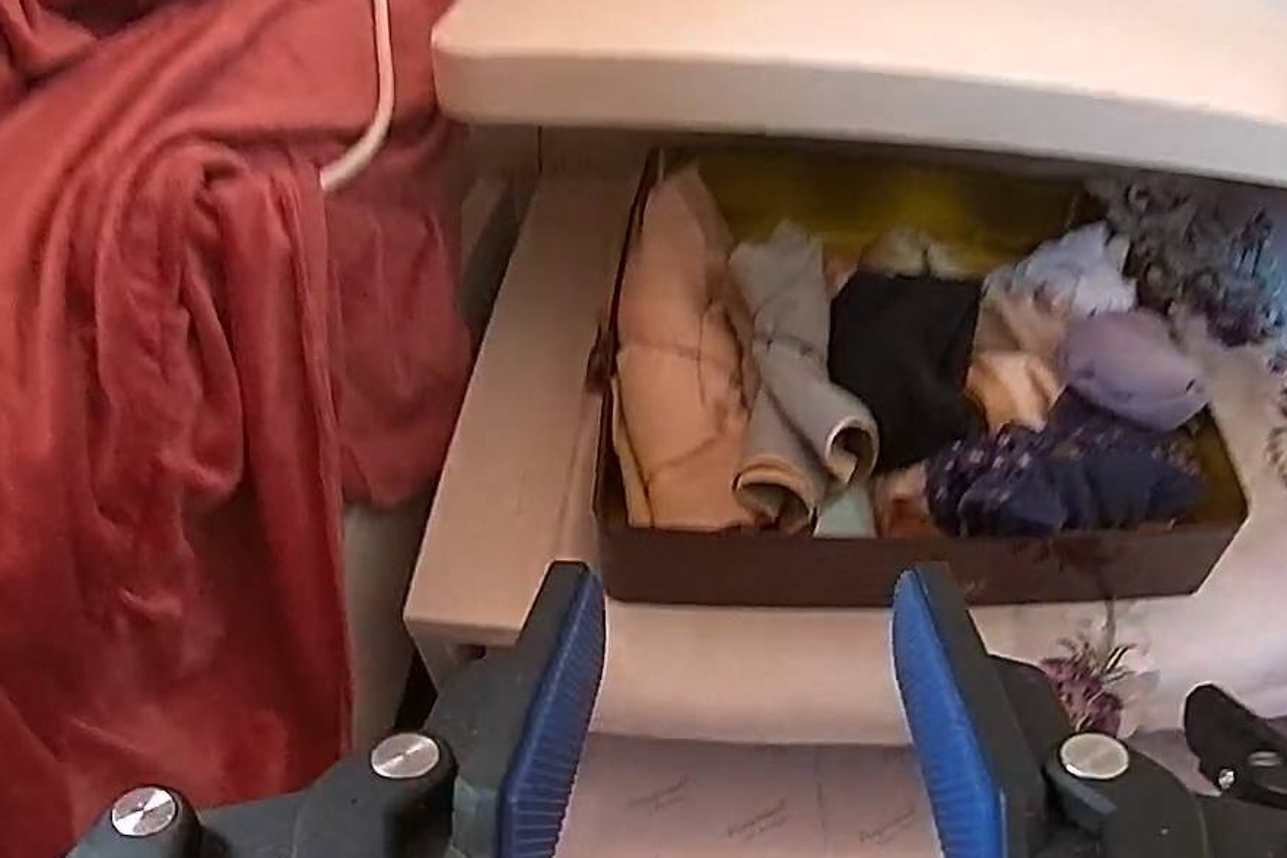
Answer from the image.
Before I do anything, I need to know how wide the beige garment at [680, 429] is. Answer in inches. roughly 2.1 in
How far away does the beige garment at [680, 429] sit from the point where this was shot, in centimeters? roughly 36.9 cm
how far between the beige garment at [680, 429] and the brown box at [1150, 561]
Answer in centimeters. roughly 20.9 cm
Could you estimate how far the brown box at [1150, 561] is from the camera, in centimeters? roughly 35.1 cm
